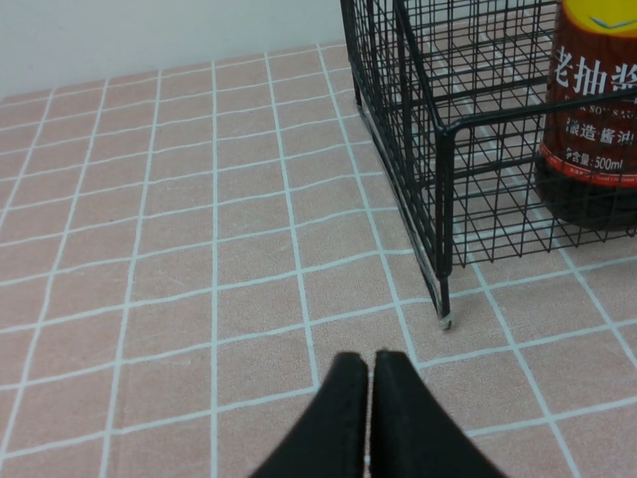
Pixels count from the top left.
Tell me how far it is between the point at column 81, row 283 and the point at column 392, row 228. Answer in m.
0.20 m.

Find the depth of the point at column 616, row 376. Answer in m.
0.28 m.

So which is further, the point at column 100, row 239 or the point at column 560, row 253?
The point at column 100, row 239.

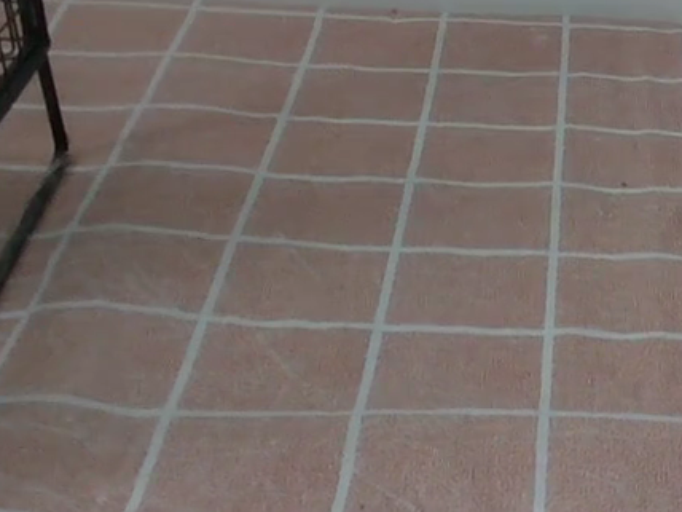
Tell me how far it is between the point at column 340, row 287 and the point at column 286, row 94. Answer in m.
0.12 m.

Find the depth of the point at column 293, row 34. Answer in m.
0.58 m.

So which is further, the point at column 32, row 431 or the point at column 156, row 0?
The point at column 156, row 0.

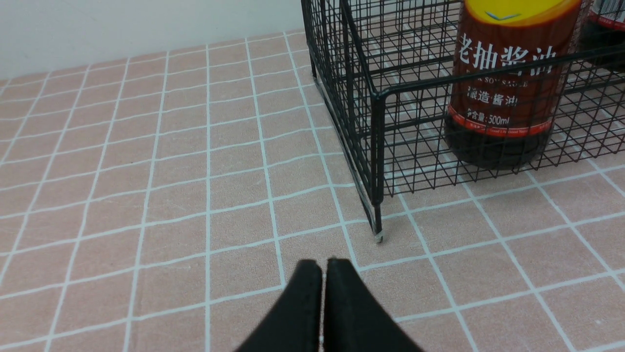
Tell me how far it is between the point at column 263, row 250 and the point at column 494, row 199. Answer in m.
0.18 m.

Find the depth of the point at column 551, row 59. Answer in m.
0.25 m.

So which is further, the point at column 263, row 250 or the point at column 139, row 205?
The point at column 139, row 205.

